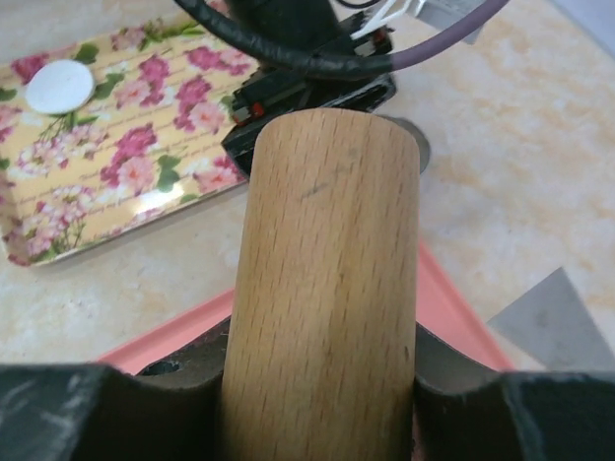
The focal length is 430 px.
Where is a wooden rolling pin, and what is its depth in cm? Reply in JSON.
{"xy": [319, 352], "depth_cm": 6.6}
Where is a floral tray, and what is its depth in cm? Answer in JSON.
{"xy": [94, 169], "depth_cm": 35.8}
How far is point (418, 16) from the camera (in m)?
0.23
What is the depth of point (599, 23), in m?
0.48
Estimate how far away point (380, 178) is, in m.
0.08
